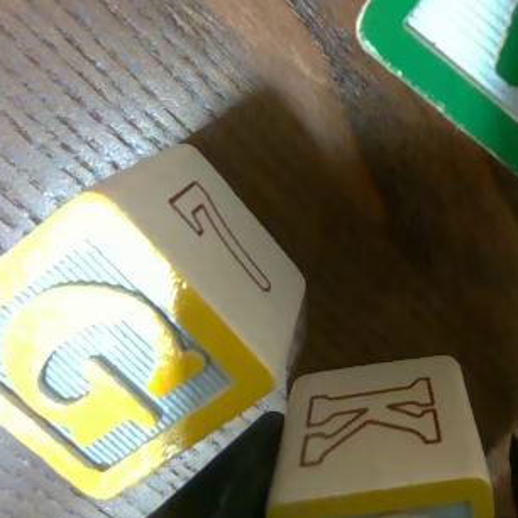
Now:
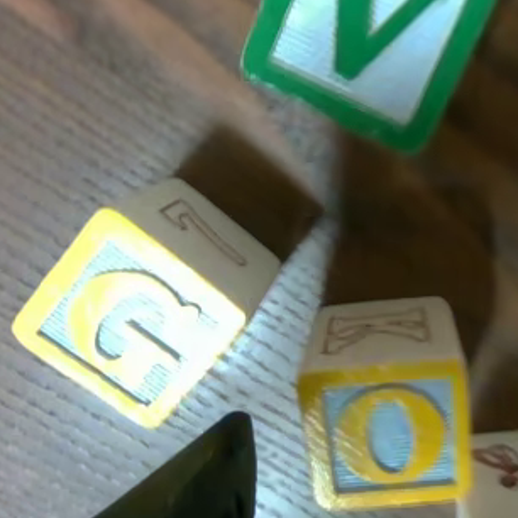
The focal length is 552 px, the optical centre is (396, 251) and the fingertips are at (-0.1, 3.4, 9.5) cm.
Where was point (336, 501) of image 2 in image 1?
out of view
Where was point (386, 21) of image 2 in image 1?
out of view
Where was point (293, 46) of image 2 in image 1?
[443, 16]
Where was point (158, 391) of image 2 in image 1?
[122, 455]
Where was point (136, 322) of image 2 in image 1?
[107, 359]
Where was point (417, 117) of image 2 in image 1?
out of view
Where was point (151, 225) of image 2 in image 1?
[154, 223]
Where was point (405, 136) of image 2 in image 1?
out of view
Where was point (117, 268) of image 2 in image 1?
[95, 280]
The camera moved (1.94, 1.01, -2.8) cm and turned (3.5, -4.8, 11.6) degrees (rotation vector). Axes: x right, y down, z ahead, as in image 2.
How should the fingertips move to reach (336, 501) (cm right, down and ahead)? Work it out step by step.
Same point in image 1: out of view, so can't triangulate
Depth ≈ 10.2 cm
Right of the camera = (x - centre x) * depth / focal length = (336 - 396) * 10.2 / 552 = -1.1 cm
Down from the camera = (y - centre y) * depth / focal length = (501 - 251) * 10.2 / 552 = 4.6 cm
Offset = (right, down, depth) - fingertips = (-1.1, 4.6, 10.2) - (-0.1, 3.4, 9.5) = (-1.0, 1.2, 0.7) cm
Between the fingers? maybe
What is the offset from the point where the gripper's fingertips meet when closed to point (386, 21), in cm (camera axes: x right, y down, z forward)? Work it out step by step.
Same point in image 1: out of view, so can't triangulate
Depth ≈ 7.9 cm
Right of the camera = (x - centre x) * depth / focal length = (386 - 396) * 7.9 / 552 = -0.1 cm
Down from the camera = (y - centre y) * depth / focal length = (21 - 251) * 7.9 / 552 = -3.3 cm
Offset = (right, down, depth) - fingertips = (-0.1, -3.3, 7.9) - (-0.1, 3.4, 9.5) = (0.0, -6.7, -1.6) cm
Between the fingers? no
